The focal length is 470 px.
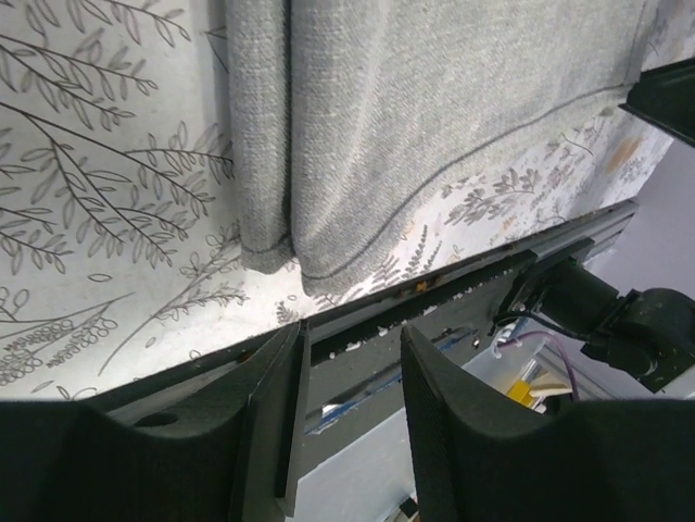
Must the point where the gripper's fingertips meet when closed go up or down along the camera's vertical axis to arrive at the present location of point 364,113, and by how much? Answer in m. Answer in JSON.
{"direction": "up", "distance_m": 0.065}

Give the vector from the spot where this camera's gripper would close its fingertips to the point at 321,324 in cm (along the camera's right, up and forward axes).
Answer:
(-1.3, -1.0, 7.2)

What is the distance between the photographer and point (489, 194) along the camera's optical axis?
26.7 centimetres

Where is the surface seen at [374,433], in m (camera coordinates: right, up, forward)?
(0.022, -0.139, 0.375)

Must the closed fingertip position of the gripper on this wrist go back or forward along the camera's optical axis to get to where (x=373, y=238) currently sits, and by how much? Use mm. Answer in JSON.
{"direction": "forward", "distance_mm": 32}

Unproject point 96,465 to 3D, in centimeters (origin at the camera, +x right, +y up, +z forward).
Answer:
(-2.1, -1.7, 3.9)

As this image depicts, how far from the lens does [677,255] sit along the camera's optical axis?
675mm

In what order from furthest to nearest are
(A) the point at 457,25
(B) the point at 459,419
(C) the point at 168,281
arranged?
(A) the point at 457,25
(C) the point at 168,281
(B) the point at 459,419

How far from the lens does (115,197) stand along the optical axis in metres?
0.11

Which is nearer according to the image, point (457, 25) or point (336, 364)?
point (457, 25)

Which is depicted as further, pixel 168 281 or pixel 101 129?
pixel 168 281

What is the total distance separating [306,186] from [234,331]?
0.07 meters

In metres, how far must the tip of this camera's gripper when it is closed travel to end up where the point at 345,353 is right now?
0.11

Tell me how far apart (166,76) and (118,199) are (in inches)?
1.22

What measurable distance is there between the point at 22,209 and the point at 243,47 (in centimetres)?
6.0

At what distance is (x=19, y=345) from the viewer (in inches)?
4.55

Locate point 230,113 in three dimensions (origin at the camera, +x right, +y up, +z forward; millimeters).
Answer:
(-30, 37, 119)

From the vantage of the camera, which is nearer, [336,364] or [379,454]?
[336,364]

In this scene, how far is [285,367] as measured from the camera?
0.352 ft

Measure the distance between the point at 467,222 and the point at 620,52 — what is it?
0.462 feet

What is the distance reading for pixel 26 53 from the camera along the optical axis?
84 millimetres

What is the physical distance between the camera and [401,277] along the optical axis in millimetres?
249

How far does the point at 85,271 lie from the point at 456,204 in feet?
0.59

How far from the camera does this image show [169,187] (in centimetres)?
12.0

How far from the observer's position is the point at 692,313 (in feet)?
1.35

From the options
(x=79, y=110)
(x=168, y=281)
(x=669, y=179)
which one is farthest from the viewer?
(x=669, y=179)

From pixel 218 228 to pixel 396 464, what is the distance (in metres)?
0.46
